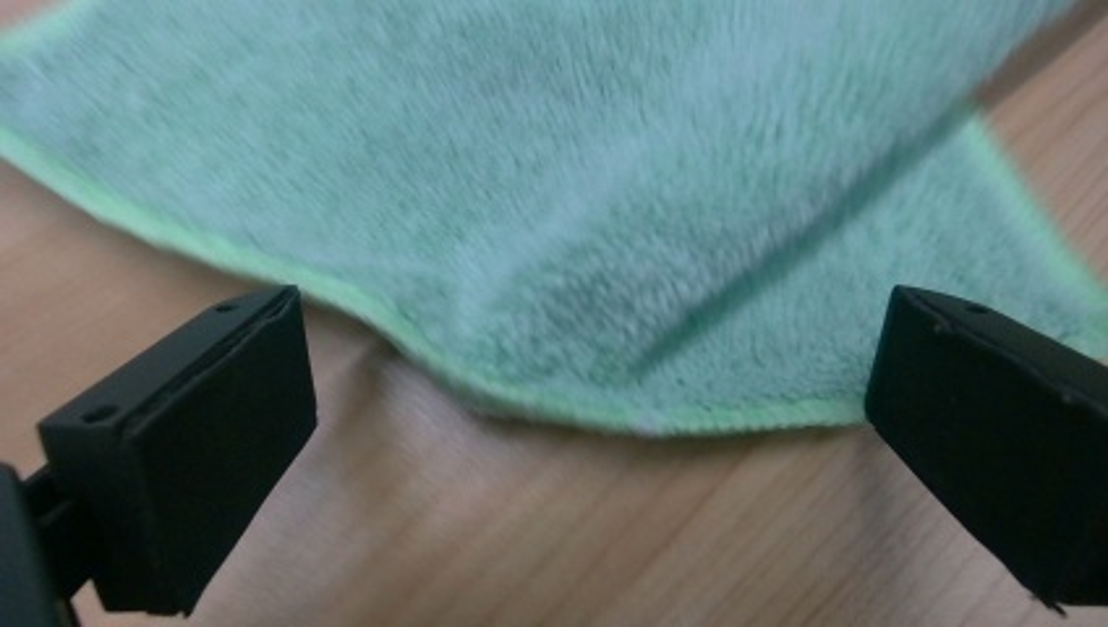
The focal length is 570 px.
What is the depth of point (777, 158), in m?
0.104
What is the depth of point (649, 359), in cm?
9.4
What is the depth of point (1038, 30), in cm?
13.2
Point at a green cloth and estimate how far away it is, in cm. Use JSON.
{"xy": [618, 192], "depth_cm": 10.2}
